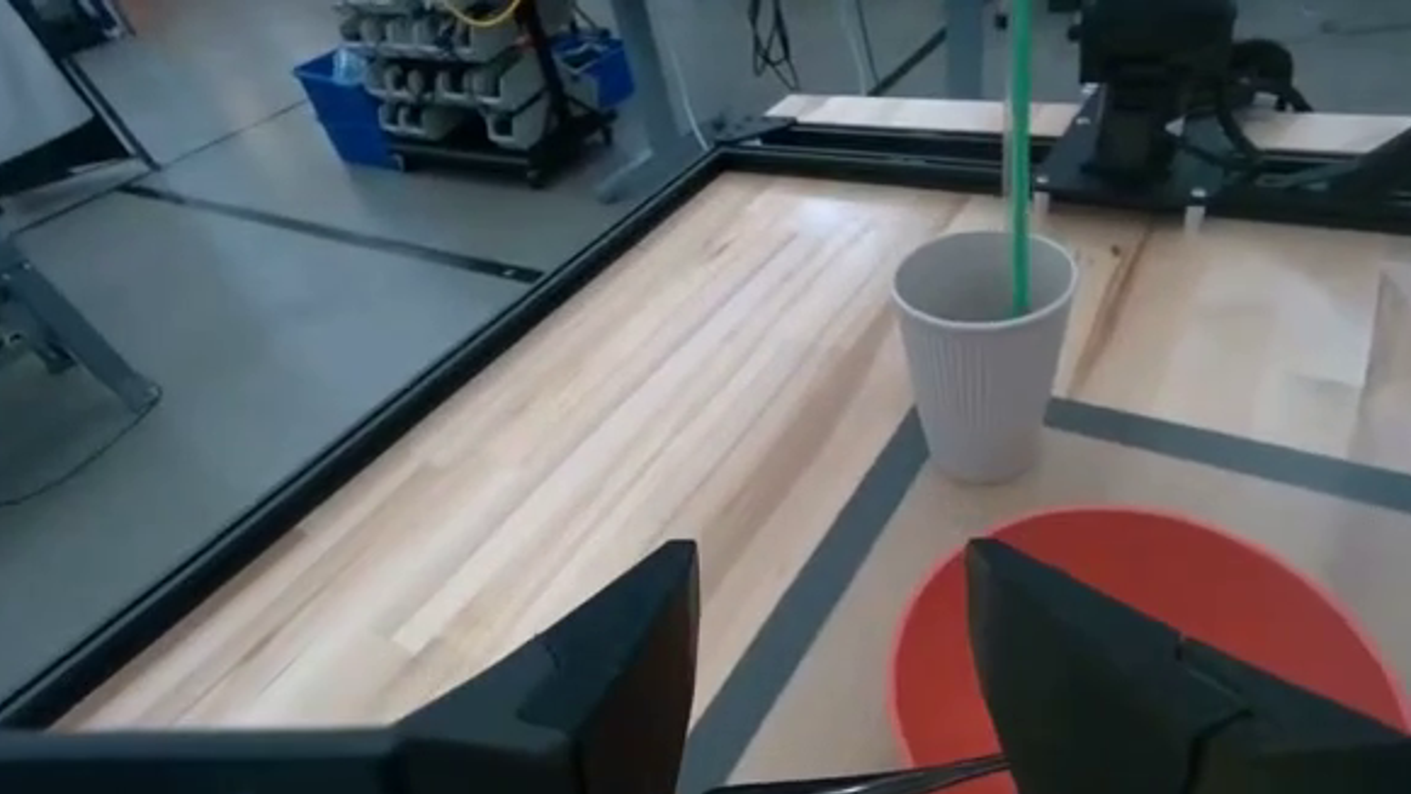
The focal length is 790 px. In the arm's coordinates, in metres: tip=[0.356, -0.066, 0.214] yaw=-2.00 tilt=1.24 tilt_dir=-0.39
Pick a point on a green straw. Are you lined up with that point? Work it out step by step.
Green straw: pixel (1021, 251)
Going straight down, the gripper lands: below the image
Offset right in the image: about 0.096 m
Offset up in the image: about 0.254 m
Image right, in the arm's axes = (cos(yaw), sin(yaw)) = (cos(-2.00), sin(-2.00)) = (-0.416, -0.909)
Image up, in the arm's axes = (-sin(yaw), cos(yaw)) = (0.909, -0.416)
Move = offset right * image right + offset up * image up = 0.096 * (-0.416, -0.909) + 0.254 * (0.909, -0.416) = (0.191, -0.193) m
New position = tip + move = (0.356, -0.066) + (0.191, -0.193) = (0.547, -0.259) m
Distance to move = sqrt(0.191^2 + (-0.193)^2) = 0.272 m
Lined up (within 0.02 m)? 0.272 >= 0.02, so no
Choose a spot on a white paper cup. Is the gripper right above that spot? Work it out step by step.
White paper cup: pixel (984, 353)
Going straight down, the gripper lands: below the image
Offset right in the image: about 0.074 m
Offset up in the image: about 0.219 m
Image right, in the arm's axes = (cos(yaw), sin(yaw)) = (cos(-2.00), sin(-2.00)) = (-0.416, -0.909)
Image up, in the arm's axes = (-sin(yaw), cos(yaw)) = (0.909, -0.416)
Move = offset right * image right + offset up * image up = 0.074 * (-0.416, -0.909) + 0.219 * (0.909, -0.416) = (0.168, -0.158) m
New position = tip + move = (0.356, -0.066) + (0.168, -0.158) = (0.524, -0.224) m
Distance to move = sqrt(0.168^2 + (-0.158)^2) = 0.231 m
Lined up (within 0.02 m)? 0.231 >= 0.02, so no
